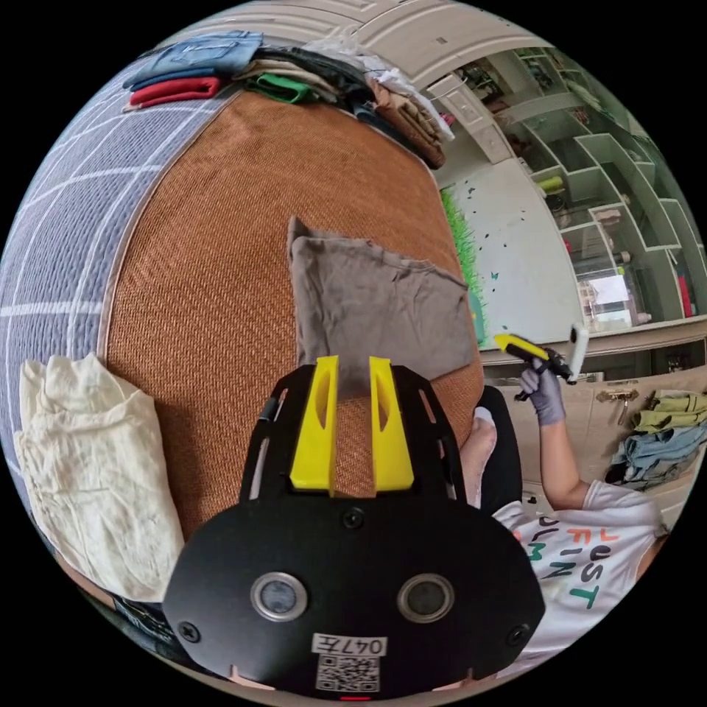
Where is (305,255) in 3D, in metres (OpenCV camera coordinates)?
(-0.102, -0.216, 0.393)

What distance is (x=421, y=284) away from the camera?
2.127 feet

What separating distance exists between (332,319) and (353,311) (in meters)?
0.064

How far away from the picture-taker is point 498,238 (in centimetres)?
195.3

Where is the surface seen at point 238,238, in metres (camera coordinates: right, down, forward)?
(-0.238, -0.249, 0.341)

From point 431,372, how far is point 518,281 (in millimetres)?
2265

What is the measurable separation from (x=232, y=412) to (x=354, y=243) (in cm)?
48.4

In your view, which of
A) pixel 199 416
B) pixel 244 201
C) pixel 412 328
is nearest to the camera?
pixel 199 416

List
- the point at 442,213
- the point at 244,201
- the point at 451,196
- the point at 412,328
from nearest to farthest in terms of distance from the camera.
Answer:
the point at 244,201
the point at 412,328
the point at 442,213
the point at 451,196

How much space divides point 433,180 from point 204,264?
1.415 meters

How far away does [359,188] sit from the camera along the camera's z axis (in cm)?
57.1

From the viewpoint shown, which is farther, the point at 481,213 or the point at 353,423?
the point at 481,213

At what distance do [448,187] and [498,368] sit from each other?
2.850 m

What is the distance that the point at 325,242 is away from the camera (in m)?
0.449

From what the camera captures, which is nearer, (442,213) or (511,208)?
(442,213)

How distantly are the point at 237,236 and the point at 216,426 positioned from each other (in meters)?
0.371

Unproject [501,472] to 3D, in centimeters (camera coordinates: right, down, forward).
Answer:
(60.0, 46.0, 64.4)

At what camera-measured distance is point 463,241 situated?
2357mm

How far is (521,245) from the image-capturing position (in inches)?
67.93

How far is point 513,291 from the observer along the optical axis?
1.912m

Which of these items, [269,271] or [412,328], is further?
[412,328]

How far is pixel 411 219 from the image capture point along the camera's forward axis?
71.5 cm

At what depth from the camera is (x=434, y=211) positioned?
870 millimetres
